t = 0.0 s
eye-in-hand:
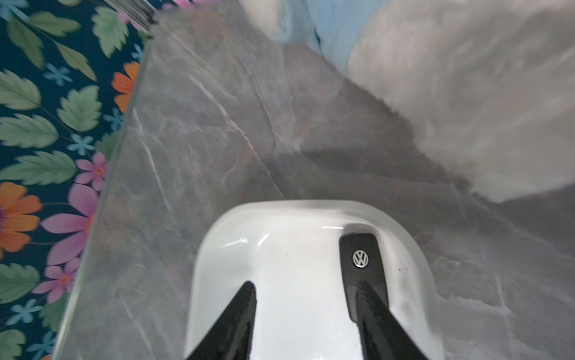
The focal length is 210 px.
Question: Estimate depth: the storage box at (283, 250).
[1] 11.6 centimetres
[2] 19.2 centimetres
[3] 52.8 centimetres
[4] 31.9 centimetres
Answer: [2] 19.2 centimetres

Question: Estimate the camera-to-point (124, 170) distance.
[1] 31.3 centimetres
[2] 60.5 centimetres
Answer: [1] 31.3 centimetres

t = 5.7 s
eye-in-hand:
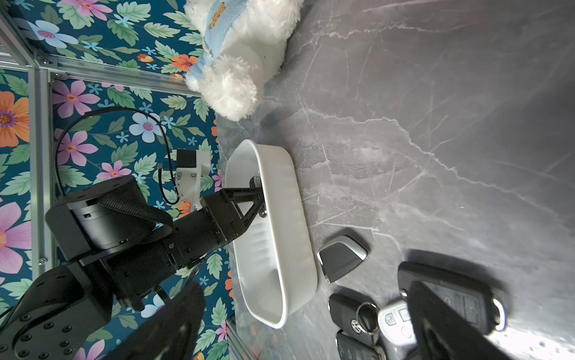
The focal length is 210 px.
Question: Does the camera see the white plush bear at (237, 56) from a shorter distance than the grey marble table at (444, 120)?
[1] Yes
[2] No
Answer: [2] No

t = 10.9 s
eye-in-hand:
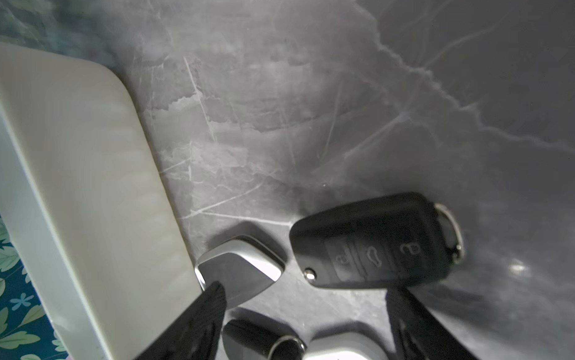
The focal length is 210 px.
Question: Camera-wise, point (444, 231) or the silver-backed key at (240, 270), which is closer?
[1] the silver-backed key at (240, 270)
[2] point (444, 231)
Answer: [2] point (444, 231)

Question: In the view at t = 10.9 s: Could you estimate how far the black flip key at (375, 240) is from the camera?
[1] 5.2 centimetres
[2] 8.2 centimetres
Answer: [2] 8.2 centimetres

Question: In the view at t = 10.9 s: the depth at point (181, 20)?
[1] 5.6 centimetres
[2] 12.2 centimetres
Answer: [2] 12.2 centimetres

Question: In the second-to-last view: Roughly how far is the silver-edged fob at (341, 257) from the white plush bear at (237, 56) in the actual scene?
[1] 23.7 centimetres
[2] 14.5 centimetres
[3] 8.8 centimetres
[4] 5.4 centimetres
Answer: [1] 23.7 centimetres

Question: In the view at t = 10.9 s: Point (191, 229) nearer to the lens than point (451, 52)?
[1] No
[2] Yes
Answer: [1] No

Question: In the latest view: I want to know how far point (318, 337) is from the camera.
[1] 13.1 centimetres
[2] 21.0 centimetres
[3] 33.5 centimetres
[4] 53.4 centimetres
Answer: [1] 13.1 centimetres

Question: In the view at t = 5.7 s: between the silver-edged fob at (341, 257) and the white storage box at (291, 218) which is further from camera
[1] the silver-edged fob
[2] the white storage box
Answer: [2] the white storage box

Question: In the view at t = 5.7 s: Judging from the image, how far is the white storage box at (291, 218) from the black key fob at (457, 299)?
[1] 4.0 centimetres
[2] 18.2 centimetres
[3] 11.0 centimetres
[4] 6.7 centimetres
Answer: [2] 18.2 centimetres

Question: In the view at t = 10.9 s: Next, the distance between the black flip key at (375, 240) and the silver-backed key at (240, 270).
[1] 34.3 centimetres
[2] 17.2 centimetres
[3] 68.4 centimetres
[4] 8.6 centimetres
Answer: [4] 8.6 centimetres

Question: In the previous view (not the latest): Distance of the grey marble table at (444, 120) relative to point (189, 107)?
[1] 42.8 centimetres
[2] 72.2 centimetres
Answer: [2] 72.2 centimetres

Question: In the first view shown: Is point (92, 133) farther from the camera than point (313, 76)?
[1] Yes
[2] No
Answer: [1] Yes

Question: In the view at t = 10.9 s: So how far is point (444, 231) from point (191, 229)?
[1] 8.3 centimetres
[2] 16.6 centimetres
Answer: [2] 16.6 centimetres

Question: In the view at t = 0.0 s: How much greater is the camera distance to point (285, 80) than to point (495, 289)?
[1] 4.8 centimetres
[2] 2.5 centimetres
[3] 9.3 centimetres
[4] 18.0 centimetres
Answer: [3] 9.3 centimetres

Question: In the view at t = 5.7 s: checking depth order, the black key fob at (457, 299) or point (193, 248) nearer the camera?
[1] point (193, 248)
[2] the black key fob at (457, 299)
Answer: [2] the black key fob at (457, 299)

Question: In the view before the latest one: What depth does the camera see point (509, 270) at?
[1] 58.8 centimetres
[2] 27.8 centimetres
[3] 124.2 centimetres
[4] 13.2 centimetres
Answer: [4] 13.2 centimetres

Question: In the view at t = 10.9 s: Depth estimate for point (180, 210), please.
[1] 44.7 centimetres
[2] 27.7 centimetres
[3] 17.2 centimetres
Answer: [3] 17.2 centimetres

